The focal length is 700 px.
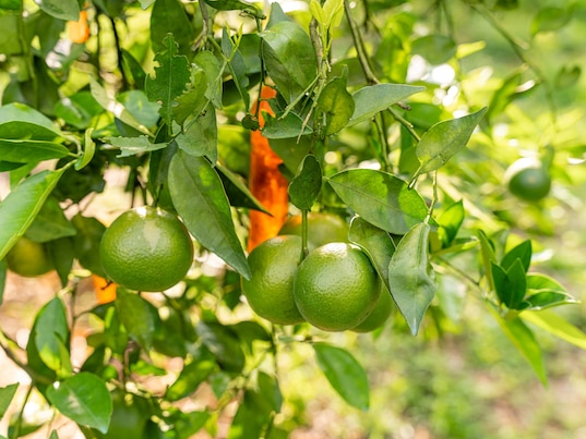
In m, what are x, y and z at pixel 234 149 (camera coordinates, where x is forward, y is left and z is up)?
(0.72, 0.06, 0.07)

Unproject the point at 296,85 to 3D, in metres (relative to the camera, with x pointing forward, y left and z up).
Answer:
(0.52, 0.00, 0.10)

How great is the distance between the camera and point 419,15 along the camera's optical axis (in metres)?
1.09

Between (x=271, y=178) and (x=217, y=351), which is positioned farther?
(x=217, y=351)

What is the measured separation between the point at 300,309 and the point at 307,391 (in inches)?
55.0

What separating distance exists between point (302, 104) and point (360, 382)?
1.35 ft

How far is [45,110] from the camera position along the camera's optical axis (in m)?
0.72

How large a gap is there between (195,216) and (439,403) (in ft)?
5.19

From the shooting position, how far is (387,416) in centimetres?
190

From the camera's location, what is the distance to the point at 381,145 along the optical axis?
656mm

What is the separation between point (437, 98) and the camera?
98 cm

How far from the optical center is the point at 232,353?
0.84 metres

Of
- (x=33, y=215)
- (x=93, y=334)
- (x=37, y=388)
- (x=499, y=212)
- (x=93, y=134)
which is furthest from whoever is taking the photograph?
(x=499, y=212)

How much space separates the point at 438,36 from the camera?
0.85 meters

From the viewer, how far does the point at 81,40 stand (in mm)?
764

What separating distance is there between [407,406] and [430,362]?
216 millimetres

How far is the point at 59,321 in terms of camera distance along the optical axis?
2.37 feet

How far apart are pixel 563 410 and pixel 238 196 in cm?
167

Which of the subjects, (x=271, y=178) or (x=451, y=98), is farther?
(x=451, y=98)

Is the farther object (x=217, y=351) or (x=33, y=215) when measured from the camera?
(x=217, y=351)

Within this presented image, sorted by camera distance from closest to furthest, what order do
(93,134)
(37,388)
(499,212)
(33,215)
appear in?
(33,215) → (93,134) → (37,388) → (499,212)

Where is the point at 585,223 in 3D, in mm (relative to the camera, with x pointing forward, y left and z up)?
(2862, -1206, -18)

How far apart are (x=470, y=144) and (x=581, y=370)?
4.37 feet
